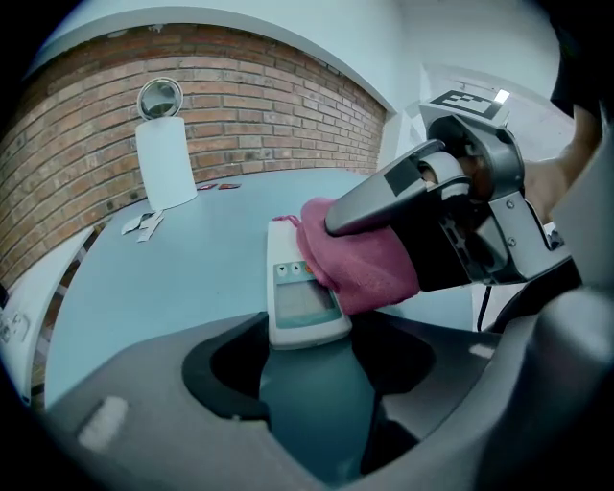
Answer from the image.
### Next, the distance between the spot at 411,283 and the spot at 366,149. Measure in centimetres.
150.1 cm

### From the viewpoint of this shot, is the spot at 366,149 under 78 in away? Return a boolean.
true

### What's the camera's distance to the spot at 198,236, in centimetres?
18.1 cm

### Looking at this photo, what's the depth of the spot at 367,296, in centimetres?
9.9 cm

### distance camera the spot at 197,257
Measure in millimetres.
146 mm

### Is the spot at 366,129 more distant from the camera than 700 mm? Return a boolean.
true

